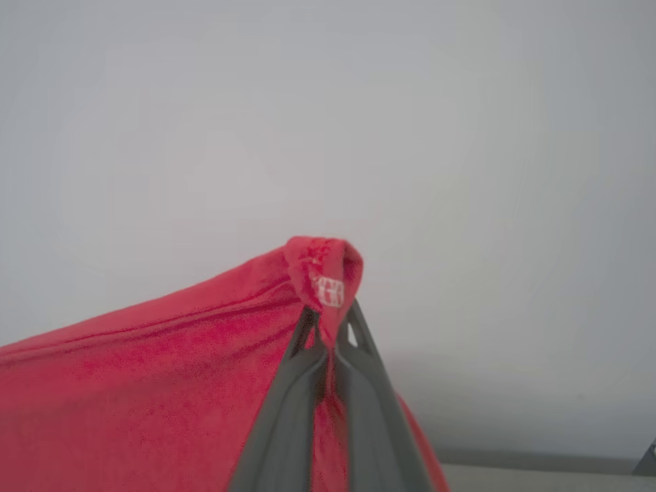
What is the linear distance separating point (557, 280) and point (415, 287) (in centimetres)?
12.2

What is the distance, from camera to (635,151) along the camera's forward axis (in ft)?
0.769

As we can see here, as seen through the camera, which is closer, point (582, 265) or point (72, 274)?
point (582, 265)

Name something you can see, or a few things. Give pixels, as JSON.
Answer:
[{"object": "garment", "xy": [127, 390]}]

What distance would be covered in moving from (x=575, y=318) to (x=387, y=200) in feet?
0.711

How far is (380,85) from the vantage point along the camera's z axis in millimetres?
240

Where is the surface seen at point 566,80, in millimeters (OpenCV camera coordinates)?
(158, -110, 220)

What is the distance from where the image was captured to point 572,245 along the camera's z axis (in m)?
0.278

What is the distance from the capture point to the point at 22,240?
0.382 meters

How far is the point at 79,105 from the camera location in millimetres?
300

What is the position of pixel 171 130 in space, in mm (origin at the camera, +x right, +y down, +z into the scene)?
(-133, -98, 282)

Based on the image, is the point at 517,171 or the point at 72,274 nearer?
the point at 517,171

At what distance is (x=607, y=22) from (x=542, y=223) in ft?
0.461

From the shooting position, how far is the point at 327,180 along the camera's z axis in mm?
283

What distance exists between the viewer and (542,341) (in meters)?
0.343

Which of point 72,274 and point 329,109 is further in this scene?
point 72,274

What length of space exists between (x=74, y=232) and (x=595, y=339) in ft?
1.826

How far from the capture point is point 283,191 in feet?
0.967
